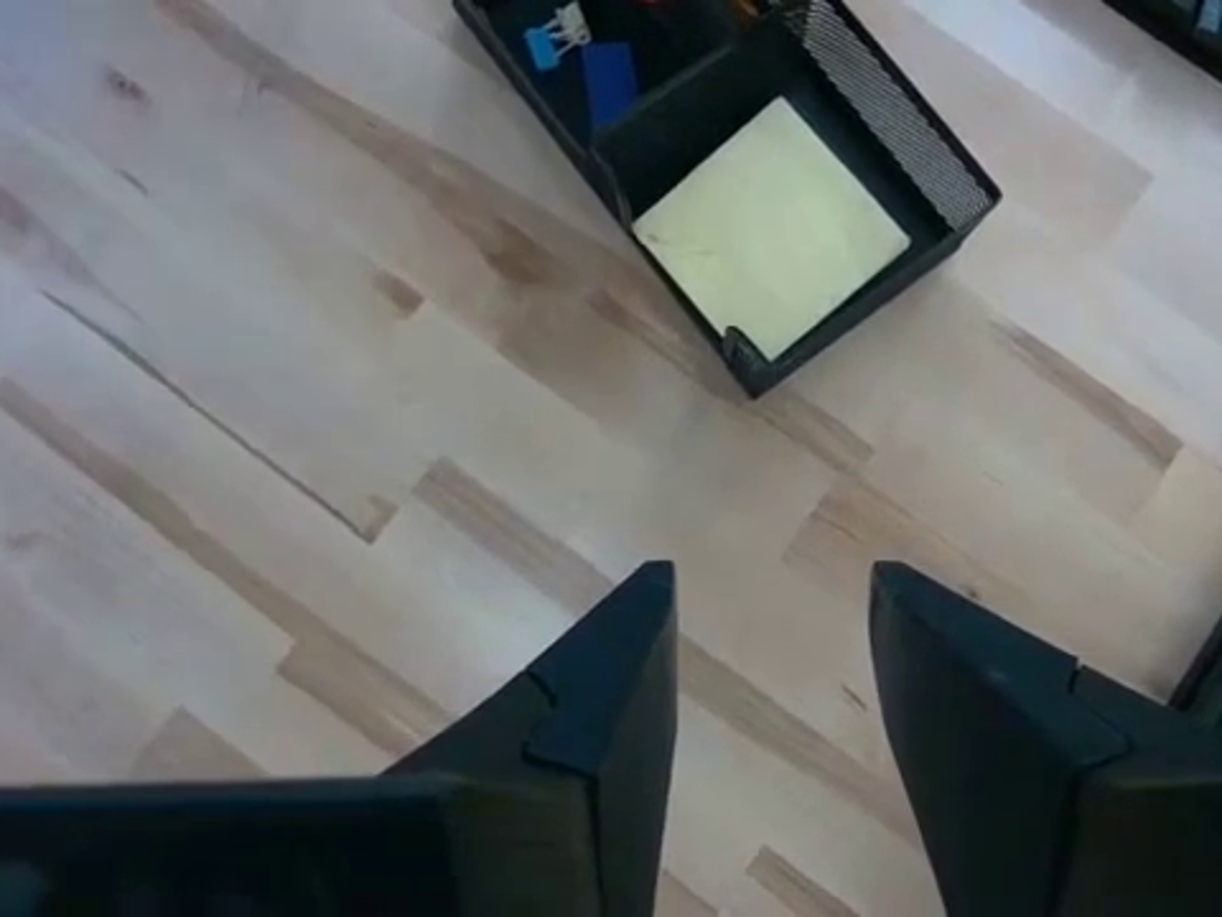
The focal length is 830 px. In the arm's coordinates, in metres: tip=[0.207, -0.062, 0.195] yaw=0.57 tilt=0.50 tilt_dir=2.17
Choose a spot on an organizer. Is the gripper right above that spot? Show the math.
Organizer: pixel (800, 54)
Going straight down, the gripper lands at: (753, 577)
Gap right in the image ≈ 0.020 m
Gap up in the image ≈ 0.201 m
Image right, in the arm's axes = (cos(yaw), sin(yaw)) = (cos(0.57), sin(0.57)) = (0.842, 0.540)
Image up, in the arm's axes = (-sin(yaw), cos(yaw)) = (-0.540, 0.842)
Move = gap right × image right + gap up × image up = 0.020 × (0.842, 0.540) + 0.201 × (-0.540, 0.842) = (-0.092, 0.180) m
New position = tip + move = (0.207, -0.062) + (-0.092, 0.180) = (0.115, 0.118) m
Length of the move = √((-0.092)² + 0.180²) = 0.202 m
Lined up (within 0.02 m)? 0.202 ≥ 0.02, so no
